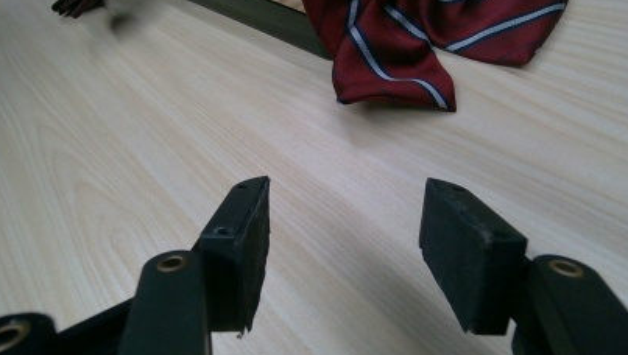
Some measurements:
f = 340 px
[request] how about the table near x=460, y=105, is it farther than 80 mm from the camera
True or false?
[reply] True.
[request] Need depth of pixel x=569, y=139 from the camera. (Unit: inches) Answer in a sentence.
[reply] The distance between the lens and pixel x=569, y=139 is 5.9 in.
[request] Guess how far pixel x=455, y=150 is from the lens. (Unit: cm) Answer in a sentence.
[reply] Along the camera's viewing axis, pixel x=455, y=150 is 16.1 cm out.
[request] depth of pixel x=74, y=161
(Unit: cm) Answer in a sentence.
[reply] From where the picture was taken, pixel x=74, y=161 is about 22.3 cm away.
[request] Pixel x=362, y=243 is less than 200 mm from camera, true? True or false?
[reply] True.
